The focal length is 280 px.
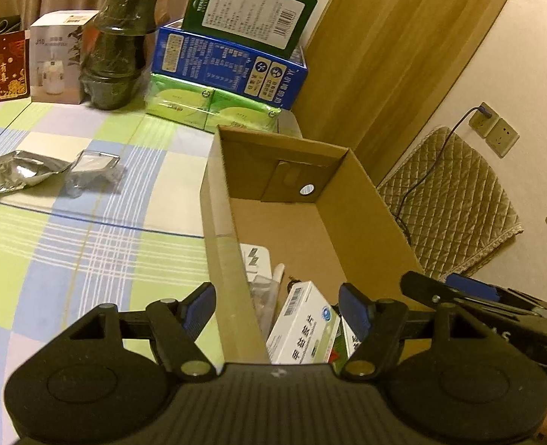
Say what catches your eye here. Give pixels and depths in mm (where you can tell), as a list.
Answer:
- red card (8, 67)
- clear plastic bag (92, 168)
- blue carton (228, 67): 434 mm
- open cardboard box (224, 221): 266 mm
- white medicine box (303, 323): 261 mm
- silver foil pouch (13, 172)

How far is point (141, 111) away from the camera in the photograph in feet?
1.639

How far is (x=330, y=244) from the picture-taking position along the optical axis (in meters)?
0.457

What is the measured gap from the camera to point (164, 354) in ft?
0.216

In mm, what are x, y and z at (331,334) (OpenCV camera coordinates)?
(63, 123, 288)

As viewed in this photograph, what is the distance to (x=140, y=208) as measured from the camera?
1.205 feet

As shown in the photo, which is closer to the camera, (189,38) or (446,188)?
(189,38)

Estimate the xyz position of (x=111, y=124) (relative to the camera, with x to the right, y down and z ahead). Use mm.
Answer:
(-308, -186, 446)

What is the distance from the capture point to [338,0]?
1.625 feet

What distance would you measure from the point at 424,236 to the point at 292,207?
0.470m

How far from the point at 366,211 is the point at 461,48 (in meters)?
0.711

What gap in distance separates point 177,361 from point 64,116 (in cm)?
57.6

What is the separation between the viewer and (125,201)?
36.3 cm

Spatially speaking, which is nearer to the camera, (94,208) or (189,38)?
(94,208)

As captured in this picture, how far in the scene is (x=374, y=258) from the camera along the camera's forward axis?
0.367m

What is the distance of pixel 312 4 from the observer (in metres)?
0.350

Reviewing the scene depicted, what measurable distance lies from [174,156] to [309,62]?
42.5cm

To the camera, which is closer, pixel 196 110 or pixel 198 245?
pixel 198 245
